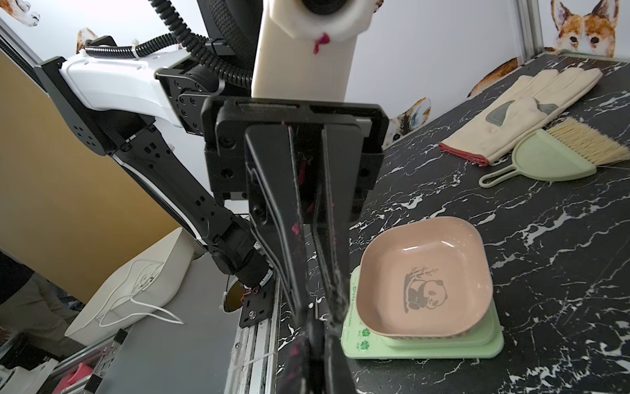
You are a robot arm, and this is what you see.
Of pixel [31, 250] and the pinkish panda tray at [421, 278], the one in front from the camera's view is the pinkish panda tray at [421, 278].
Ranking pixel [554, 337] and pixel [560, 195] by depth, the farther comes out as pixel [560, 195].
From where the picture was taken, pixel [393, 193] is about 55.1 centimeters away.
Pixel [583, 73] appears at a camera distance of 46.4 centimeters.
The estimated depth of pixel [491, 354] from the camera is 25.8 centimeters.
The pinkish panda tray at [421, 278] and pixel [31, 250] are 139.2 centimeters apart.
The Euclidean distance from pixel [505, 289] to pixel [393, 193] measures 27.1 centimeters.
